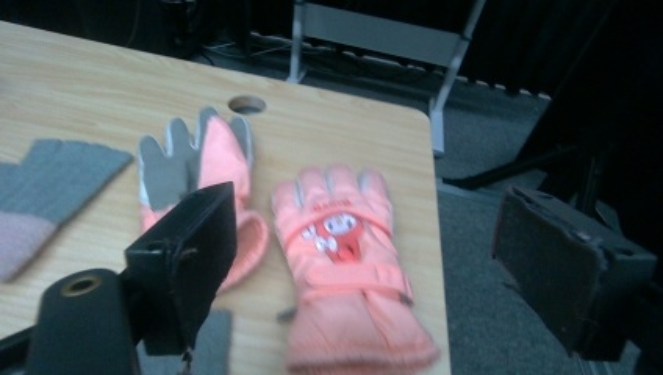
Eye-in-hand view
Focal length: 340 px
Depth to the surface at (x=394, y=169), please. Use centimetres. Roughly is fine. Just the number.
40
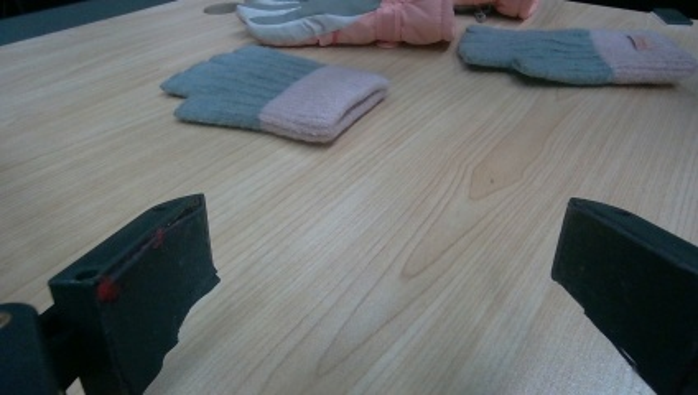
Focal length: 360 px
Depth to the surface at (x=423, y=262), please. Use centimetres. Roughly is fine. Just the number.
15
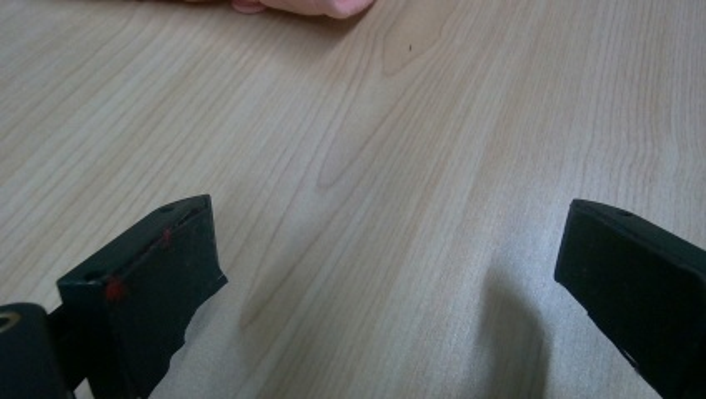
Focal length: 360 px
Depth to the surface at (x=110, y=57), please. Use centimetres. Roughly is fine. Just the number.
16
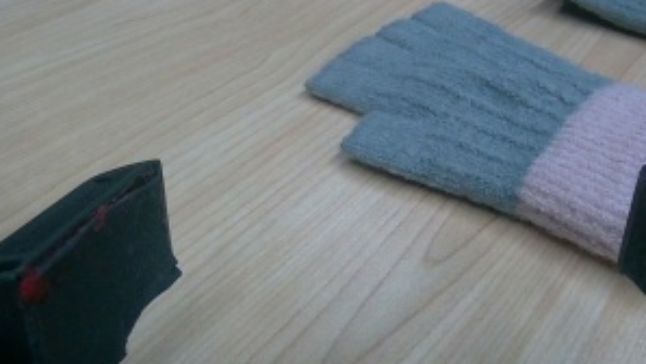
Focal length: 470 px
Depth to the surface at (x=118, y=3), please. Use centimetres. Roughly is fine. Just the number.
29
